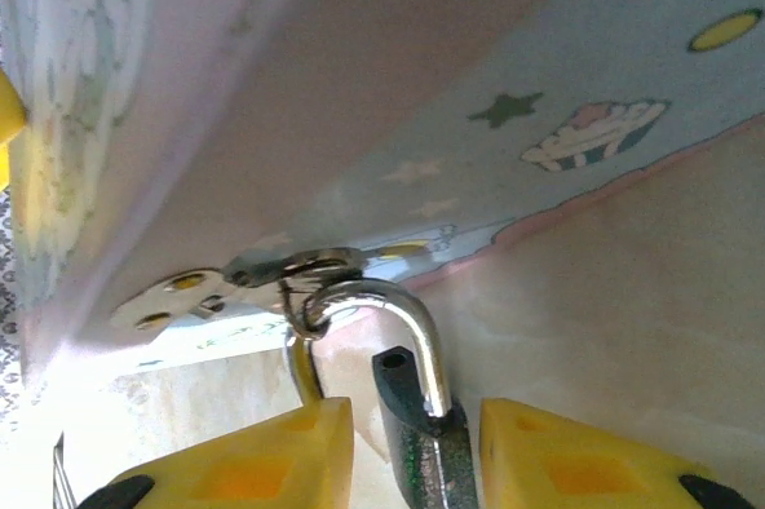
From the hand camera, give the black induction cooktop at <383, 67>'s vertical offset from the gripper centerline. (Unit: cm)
Can't see any black induction cooktop.
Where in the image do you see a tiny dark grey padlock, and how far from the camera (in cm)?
<432, 472>, 10.0 centimeters
